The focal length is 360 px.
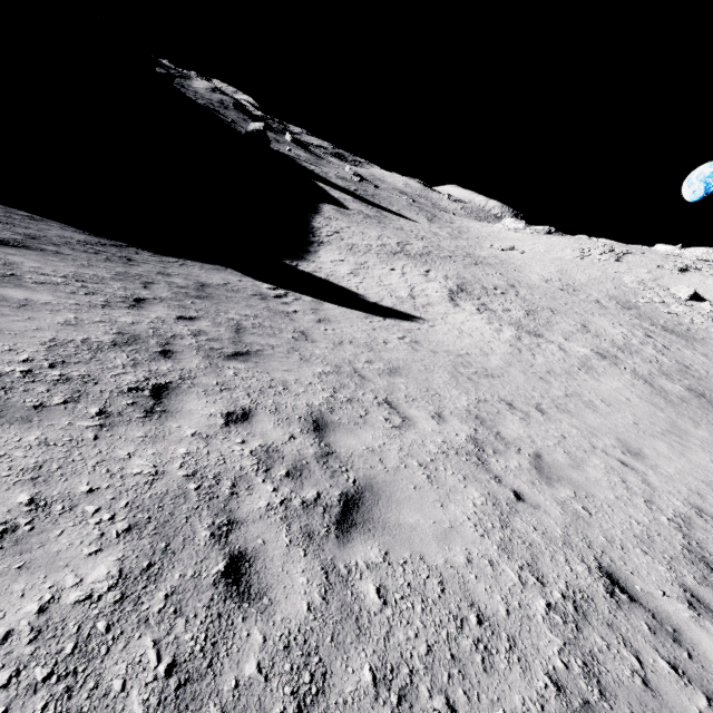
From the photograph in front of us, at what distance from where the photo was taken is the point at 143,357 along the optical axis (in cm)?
532

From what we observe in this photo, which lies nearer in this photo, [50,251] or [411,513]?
[411,513]

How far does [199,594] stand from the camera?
2311 millimetres

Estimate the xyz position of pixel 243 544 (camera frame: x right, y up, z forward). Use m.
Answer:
(-0.89, -1.48, 2.80)

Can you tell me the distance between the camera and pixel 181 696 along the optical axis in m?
1.80

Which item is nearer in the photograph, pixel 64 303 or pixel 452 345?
pixel 64 303

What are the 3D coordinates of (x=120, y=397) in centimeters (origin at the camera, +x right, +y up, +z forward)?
(-274, -47, 415)

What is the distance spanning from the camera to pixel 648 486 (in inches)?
268

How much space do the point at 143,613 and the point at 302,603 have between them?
3.25 ft

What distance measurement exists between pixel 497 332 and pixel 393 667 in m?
18.1

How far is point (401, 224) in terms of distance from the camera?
54000 millimetres

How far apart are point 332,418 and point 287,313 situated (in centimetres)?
737

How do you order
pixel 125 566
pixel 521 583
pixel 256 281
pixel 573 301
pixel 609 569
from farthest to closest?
pixel 573 301, pixel 256 281, pixel 609 569, pixel 521 583, pixel 125 566

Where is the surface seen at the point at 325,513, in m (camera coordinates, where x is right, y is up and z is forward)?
(-0.30, -1.53, 3.49)

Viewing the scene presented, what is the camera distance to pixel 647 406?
1280 centimetres

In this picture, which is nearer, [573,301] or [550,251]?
[573,301]

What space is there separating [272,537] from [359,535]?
0.84 metres

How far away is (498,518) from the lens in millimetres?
4398

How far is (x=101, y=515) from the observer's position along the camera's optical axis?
8.54 ft

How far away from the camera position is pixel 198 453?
12.0ft

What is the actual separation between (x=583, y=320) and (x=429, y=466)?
25.1 meters

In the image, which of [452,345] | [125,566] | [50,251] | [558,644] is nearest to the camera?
[125,566]

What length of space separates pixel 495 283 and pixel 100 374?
98.9 ft
